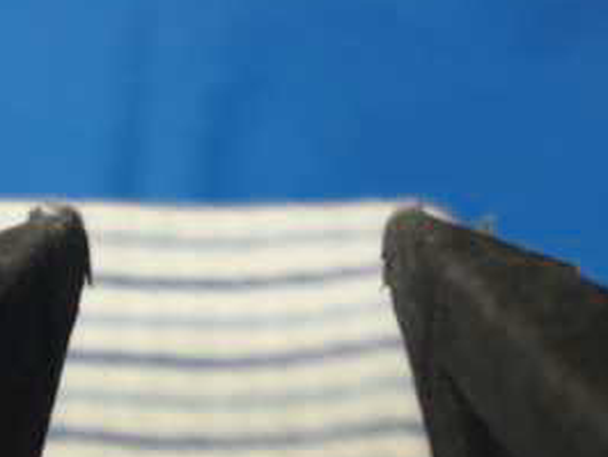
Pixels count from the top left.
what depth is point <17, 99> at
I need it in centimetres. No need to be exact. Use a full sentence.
Relative to the camera, point <17, 99> sits at a depth of 50 centimetres.
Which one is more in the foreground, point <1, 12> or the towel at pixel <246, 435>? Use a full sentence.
Of point <1, 12> and the towel at pixel <246, 435>, the shallower in depth is the towel at pixel <246, 435>.
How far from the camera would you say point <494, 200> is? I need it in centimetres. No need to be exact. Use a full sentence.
In this image, the depth of point <494, 200> is roughly 46 centimetres.
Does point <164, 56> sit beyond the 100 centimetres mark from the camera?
nope
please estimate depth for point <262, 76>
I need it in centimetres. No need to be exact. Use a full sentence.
The depth of point <262, 76> is 50 centimetres.
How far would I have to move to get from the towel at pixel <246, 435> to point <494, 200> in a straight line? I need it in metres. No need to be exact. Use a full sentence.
Going straight from the towel at pixel <246, 435> to point <494, 200> covers 0.11 metres.
